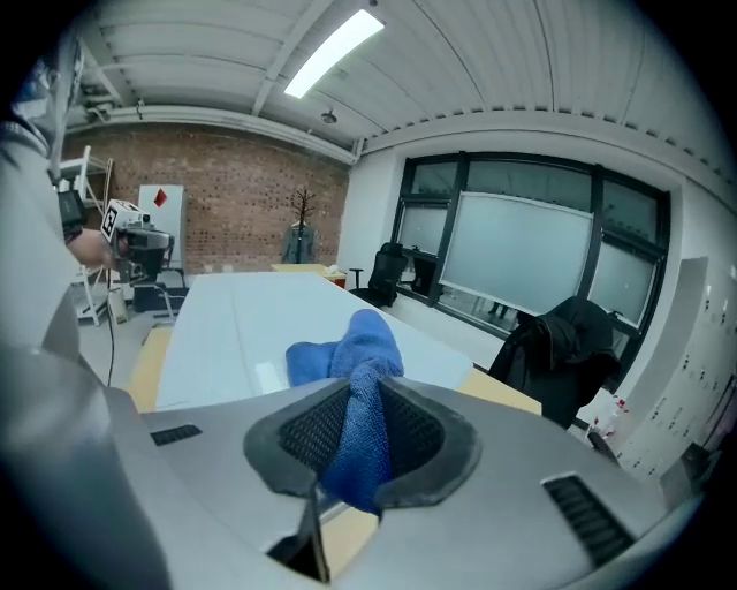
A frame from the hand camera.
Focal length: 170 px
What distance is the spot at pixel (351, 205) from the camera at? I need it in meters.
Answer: 3.14 m
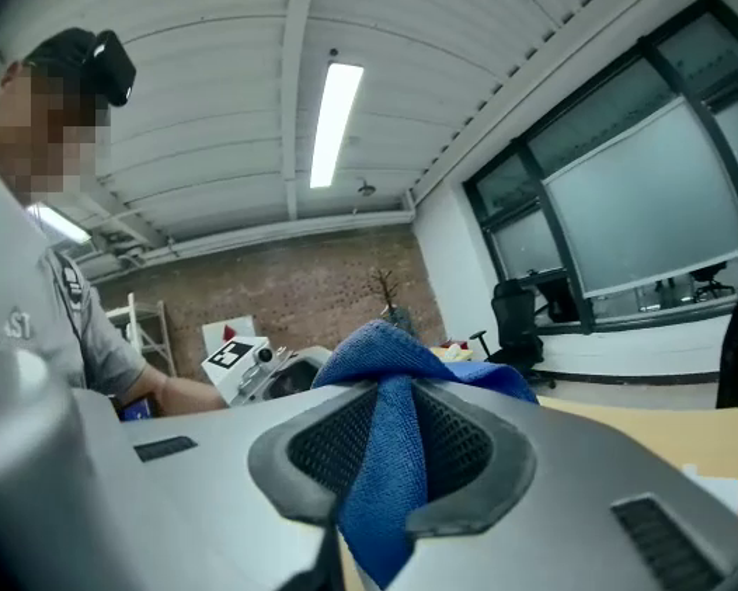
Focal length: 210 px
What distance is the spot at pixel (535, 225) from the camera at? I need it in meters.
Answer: 1.86 m
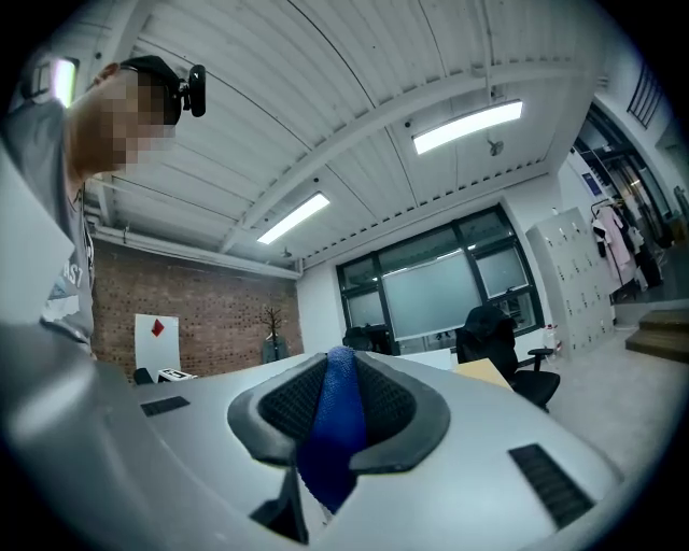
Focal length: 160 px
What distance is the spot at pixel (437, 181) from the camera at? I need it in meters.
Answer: 2.07 m
